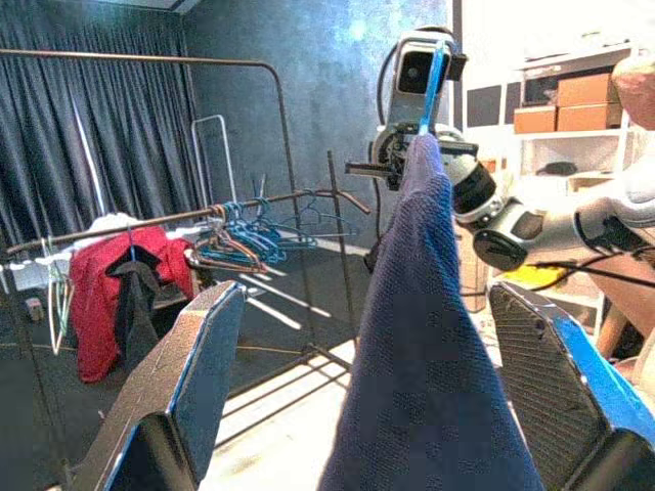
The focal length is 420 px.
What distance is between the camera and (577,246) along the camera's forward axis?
39.9 centimetres

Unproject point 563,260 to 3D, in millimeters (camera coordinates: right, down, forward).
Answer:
(240, 17, 423)

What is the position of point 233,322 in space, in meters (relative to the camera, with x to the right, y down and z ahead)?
(-0.024, 0.019, 0.101)

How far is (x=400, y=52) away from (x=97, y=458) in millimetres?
349

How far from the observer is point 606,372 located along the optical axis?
7.1 centimetres

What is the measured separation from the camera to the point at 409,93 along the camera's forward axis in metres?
0.349

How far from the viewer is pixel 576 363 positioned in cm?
7.4

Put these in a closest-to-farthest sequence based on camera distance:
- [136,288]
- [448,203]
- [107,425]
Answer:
[107,425] → [448,203] → [136,288]

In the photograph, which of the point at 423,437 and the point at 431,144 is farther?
the point at 431,144

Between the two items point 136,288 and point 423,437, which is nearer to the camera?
point 423,437

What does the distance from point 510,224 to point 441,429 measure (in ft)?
1.325

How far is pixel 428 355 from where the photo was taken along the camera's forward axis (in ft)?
0.274

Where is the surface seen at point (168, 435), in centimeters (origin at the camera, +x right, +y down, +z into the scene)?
(-2.6, 3.1, 6.6)

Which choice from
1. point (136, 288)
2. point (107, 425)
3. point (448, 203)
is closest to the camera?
point (107, 425)

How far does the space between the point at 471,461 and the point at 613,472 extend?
0.022 metres

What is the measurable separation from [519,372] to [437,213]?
40 mm

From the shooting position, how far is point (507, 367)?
0.098 m

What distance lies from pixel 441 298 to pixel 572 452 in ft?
0.114

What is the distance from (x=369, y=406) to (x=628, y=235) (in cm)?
36.9

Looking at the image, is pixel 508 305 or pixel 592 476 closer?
pixel 592 476

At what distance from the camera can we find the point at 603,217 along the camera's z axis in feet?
1.213

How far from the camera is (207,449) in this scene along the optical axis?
0.262ft

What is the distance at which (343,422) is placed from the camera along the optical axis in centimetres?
9.5
